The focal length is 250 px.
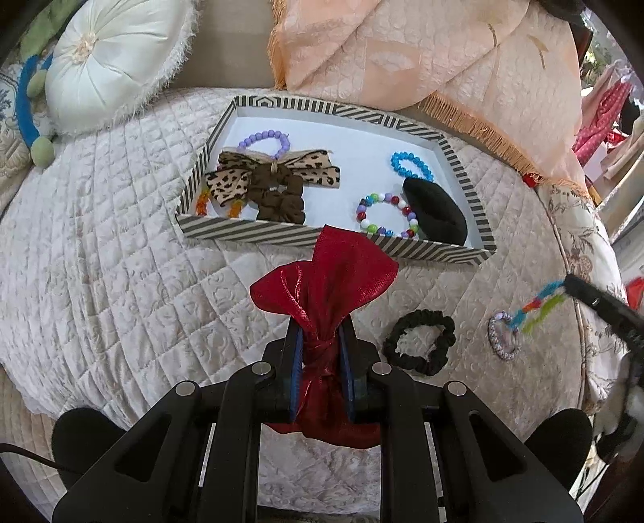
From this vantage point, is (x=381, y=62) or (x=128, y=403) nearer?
(x=128, y=403)

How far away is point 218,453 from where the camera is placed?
43 millimetres

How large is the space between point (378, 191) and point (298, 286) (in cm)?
20.5

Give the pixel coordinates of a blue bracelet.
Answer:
(411, 165)

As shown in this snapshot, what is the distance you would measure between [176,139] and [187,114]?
0.257 ft

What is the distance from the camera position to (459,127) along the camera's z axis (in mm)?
383

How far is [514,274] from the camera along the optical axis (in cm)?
26.6

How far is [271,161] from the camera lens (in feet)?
0.78

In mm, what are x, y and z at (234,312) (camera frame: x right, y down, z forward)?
(-67, 39, 186)

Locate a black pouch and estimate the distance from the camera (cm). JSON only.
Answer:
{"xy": [437, 211], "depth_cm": 24.1}

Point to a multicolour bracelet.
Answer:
(387, 215)

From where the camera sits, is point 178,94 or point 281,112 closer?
point 281,112

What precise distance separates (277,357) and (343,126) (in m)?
0.34

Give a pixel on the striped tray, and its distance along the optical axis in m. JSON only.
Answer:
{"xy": [282, 235], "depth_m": 0.205}

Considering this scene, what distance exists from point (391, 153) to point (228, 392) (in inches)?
13.70

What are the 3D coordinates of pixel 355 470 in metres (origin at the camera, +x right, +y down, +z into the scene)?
(0.029, 0.160, 0.141)

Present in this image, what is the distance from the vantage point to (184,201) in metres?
0.19

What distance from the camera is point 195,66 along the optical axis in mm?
351

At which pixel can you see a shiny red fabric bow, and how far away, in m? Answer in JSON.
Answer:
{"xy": [326, 282], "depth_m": 0.114}

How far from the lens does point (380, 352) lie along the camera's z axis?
0.19m

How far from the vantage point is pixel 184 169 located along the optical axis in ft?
0.83

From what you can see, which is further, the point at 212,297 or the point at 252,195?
the point at 252,195

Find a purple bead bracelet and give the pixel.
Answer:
(264, 139)
